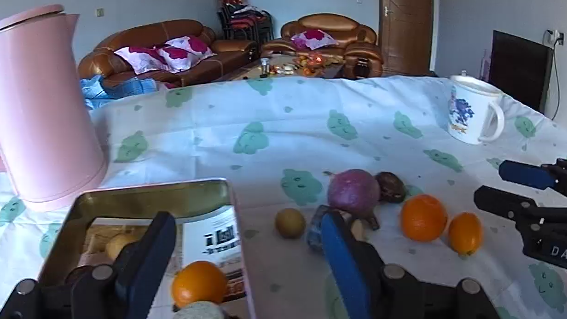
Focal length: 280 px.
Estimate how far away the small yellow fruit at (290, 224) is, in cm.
24.3
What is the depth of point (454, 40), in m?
2.751
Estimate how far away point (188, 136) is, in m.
0.402
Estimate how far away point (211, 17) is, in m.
4.193
